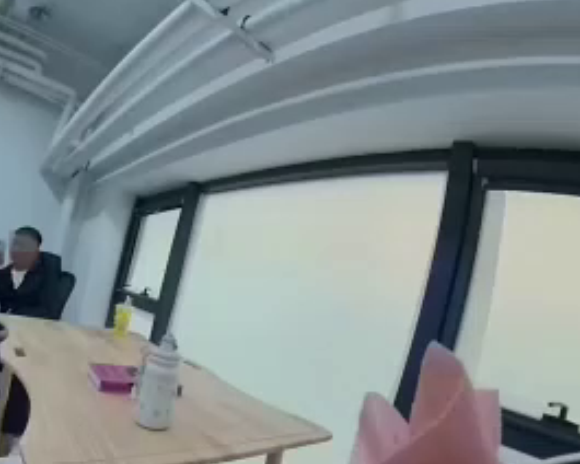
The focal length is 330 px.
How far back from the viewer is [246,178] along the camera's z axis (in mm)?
1940

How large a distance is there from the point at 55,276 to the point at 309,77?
1.88 metres

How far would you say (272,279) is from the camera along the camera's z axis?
1654 millimetres

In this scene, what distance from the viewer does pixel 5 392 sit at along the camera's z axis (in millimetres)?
1031

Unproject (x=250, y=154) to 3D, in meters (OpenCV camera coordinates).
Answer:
(-0.193, -0.400, 1.732)

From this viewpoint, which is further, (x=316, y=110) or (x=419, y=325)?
(x=316, y=110)

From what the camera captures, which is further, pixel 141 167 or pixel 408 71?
pixel 141 167

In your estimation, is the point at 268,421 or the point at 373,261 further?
the point at 373,261

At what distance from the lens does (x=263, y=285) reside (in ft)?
5.49

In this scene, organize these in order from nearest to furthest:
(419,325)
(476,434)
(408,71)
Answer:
(476,434) < (419,325) < (408,71)

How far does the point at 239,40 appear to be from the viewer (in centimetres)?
123.8

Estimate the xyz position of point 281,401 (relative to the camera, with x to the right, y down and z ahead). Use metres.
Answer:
(-0.022, 0.760, 1.359)

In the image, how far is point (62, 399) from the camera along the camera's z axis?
1.741 ft

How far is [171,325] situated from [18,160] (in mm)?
2611

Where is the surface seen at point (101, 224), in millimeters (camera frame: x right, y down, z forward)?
(-1577, -136, 2582)

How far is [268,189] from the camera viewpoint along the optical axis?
1896 millimetres

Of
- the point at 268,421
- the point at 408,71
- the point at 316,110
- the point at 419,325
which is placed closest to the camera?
the point at 268,421

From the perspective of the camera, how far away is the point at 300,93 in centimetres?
146.9

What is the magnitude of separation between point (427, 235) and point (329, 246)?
43.5 centimetres

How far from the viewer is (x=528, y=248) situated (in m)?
0.98

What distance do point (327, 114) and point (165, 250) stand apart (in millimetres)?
1608

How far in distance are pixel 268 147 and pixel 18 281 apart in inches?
68.09

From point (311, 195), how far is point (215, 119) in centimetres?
72.6
